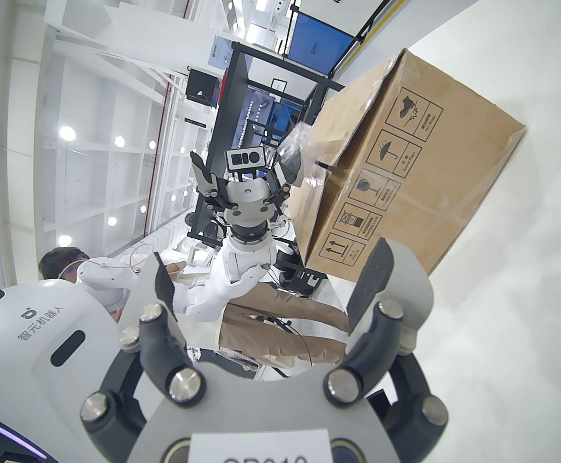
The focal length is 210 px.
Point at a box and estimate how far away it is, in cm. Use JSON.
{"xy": [412, 150], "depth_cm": 20.8}
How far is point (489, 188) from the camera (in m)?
0.222
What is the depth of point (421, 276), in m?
0.077
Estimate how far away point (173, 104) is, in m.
4.697
